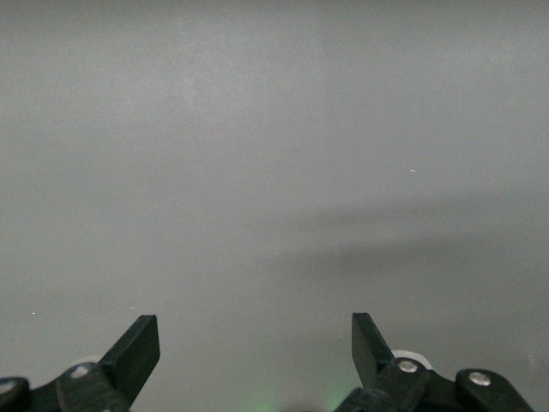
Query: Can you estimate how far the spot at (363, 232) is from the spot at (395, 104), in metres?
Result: Straight line: 0.216 m.
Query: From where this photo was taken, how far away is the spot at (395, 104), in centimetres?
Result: 52.8 cm from the camera.
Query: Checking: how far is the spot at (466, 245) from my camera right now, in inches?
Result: The camera is 22.8 in from the spot at (466, 245).
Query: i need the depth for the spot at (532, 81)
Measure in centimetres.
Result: Depth: 51.9 cm.
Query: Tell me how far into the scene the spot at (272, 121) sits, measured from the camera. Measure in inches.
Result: 21.1 in, roughly.
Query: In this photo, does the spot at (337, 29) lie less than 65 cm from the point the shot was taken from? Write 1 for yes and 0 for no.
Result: 1
